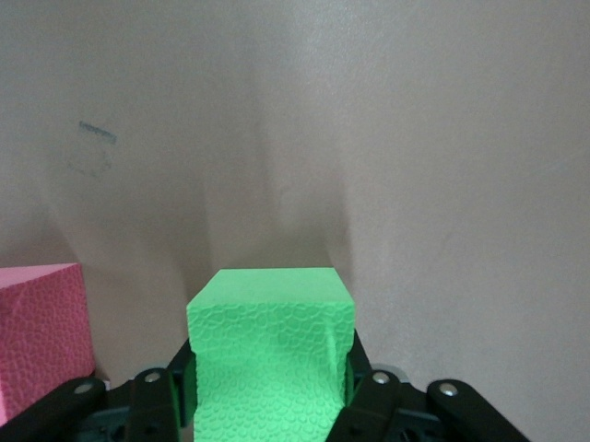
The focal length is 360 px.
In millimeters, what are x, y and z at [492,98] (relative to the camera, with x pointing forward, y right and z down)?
(181, 100, -64)

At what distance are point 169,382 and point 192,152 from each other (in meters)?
0.11

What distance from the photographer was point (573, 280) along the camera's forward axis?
0.625 ft

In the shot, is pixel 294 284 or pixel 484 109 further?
pixel 484 109

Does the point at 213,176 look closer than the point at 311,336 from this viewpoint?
No

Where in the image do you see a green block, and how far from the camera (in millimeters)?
(268, 354), 130 millimeters

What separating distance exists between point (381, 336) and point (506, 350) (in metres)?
0.07

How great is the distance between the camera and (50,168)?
18.1 centimetres

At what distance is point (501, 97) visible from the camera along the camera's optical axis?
0.18 metres

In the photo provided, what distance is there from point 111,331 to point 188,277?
5.2cm

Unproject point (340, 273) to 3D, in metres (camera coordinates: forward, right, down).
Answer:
(0.188, 0.022, 0.026)

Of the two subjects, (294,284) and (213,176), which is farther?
(213,176)

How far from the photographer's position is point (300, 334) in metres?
0.13

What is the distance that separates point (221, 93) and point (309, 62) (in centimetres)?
4.7

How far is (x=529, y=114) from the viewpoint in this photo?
0.18 metres

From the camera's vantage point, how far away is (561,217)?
7.37 inches

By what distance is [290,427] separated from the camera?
0.13m

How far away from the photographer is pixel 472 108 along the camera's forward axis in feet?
0.59
